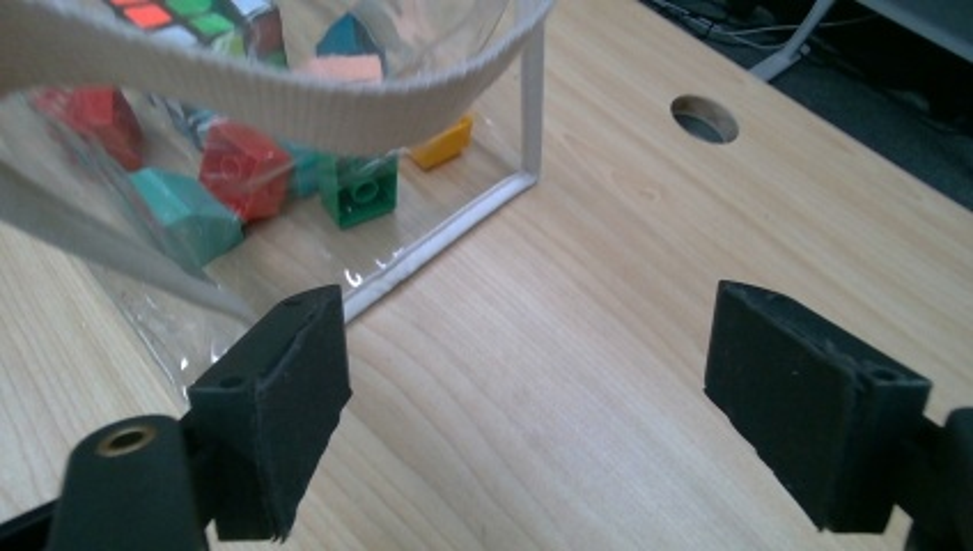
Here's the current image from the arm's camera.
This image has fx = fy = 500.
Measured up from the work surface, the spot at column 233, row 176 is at 0.027 m.
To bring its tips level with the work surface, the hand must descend 0.104 m.
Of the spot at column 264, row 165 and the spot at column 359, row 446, the spot at column 264, row 165 is higher.
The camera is 0.200 m above the work surface.
